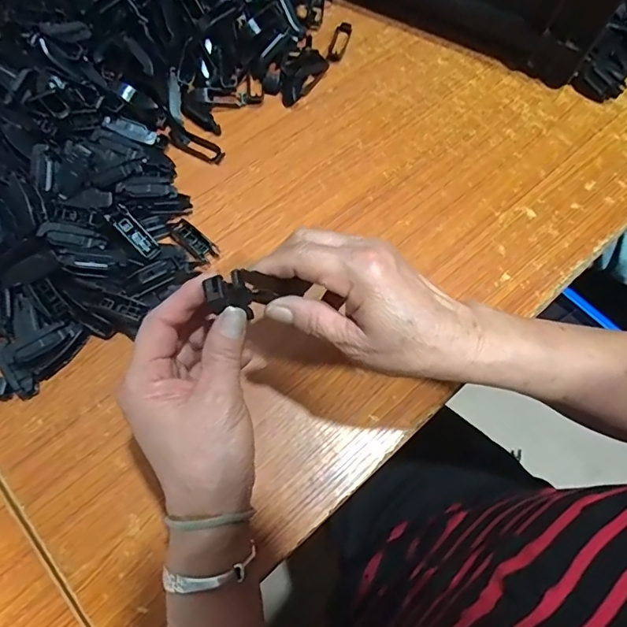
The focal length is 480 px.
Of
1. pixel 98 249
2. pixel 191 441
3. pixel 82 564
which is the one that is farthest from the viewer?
pixel 98 249

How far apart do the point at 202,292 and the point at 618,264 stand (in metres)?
0.64

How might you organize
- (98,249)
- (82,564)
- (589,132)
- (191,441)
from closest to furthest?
(191,441) < (82,564) < (98,249) < (589,132)

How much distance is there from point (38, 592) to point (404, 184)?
444 millimetres

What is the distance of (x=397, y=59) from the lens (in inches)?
20.71

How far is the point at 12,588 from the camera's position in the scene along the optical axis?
1.072 feet

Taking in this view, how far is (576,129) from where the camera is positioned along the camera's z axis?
499 millimetres

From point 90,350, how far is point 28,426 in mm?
72

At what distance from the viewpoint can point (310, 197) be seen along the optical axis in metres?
0.46

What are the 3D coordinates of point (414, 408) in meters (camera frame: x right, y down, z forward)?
(0.082, 0.077, 0.389)

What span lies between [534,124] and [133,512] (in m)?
0.52

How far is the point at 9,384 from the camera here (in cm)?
36.2

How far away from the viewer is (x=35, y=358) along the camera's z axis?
0.37 metres

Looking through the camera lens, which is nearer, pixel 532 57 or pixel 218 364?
pixel 218 364

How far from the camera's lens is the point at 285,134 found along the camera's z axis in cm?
48.3

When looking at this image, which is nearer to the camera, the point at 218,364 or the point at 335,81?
the point at 218,364

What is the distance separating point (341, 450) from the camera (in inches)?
14.67

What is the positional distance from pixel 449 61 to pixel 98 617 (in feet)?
1.98

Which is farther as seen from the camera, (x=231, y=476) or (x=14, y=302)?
(x=14, y=302)

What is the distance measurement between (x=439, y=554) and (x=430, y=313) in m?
0.19

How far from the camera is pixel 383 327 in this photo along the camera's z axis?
263 mm

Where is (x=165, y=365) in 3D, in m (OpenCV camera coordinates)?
(-0.084, 0.029, 0.271)

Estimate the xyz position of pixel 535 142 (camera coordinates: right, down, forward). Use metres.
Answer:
(0.226, -0.174, 0.487)
